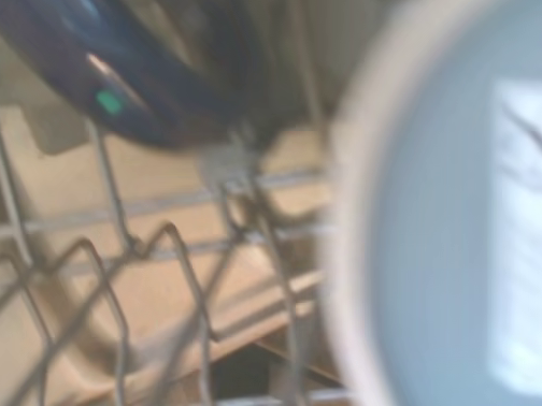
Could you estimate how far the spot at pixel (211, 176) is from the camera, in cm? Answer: 18.5 cm
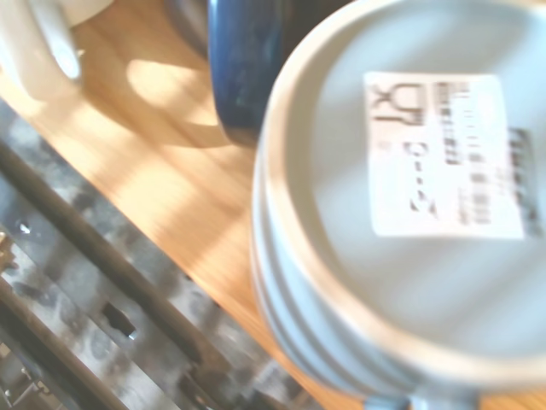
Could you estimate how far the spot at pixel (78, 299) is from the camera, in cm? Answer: 26.1 cm
